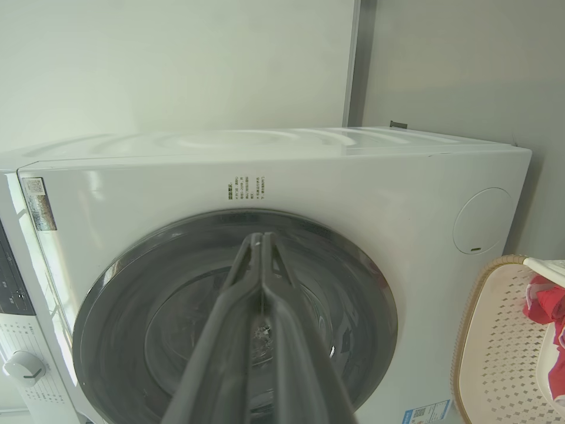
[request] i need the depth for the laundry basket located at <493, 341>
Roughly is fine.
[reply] approximately 18 inches
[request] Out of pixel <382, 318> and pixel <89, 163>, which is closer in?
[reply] pixel <89, 163>
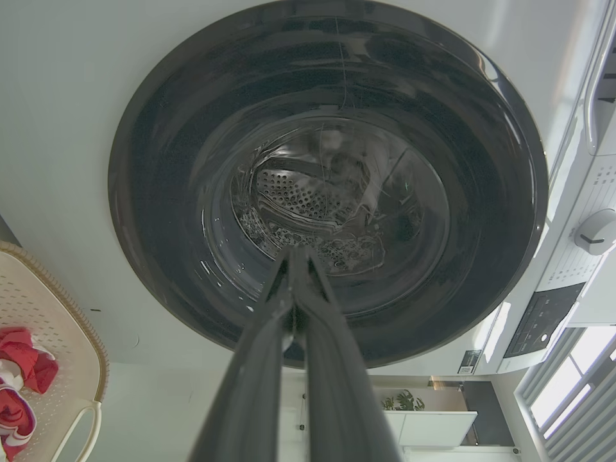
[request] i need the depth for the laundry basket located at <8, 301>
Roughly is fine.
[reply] approximately 15 inches
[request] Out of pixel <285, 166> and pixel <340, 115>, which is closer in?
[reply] pixel <340, 115>
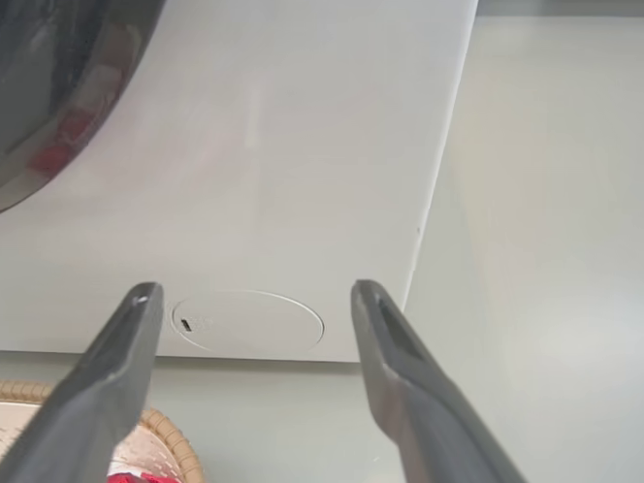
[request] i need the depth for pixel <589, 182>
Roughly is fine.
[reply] approximately 24 inches
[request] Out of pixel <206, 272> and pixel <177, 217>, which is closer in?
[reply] pixel <177, 217>
